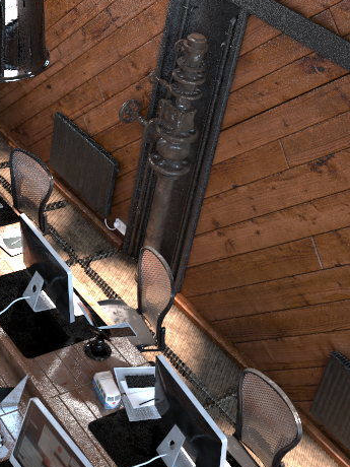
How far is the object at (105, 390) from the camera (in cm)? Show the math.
Endpoints: (100, 371), (114, 409)
True size ≈ 25.7 cm
Size in pixels = √((114 − 100)² + (409 − 371)²) = 40 px
Focal length ≈ 900 px
Distance from the camera = focal length × true size / size in pixels = 900 × 25.7 / 40 = 578.2 cm
